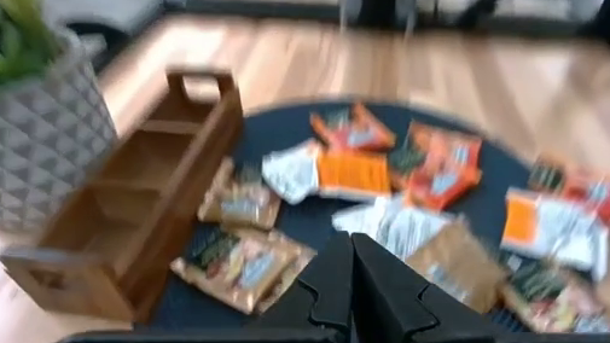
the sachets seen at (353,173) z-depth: 36.1 cm
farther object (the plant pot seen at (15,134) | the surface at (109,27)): The surface at (109,27)
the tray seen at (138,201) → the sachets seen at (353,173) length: 18.3 cm
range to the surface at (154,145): 35.2 cm
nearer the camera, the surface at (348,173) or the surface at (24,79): The surface at (24,79)
